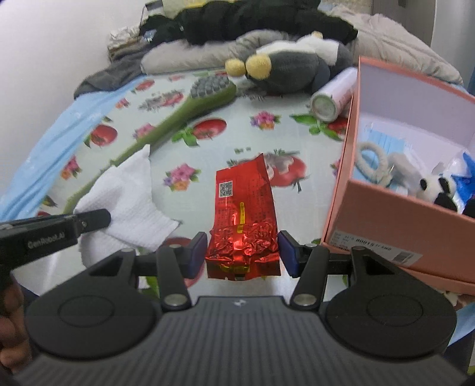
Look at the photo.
To put the crinkled red foil packet where the orange box @ (414, 105) is, should it go right or left in the photo?

right

Does the crinkled red foil packet span less than 0.81 inches in width?

Nope

to bring the crinkled red foil packet to the orange box @ (414, 105), closer to camera or farther from camera?

farther

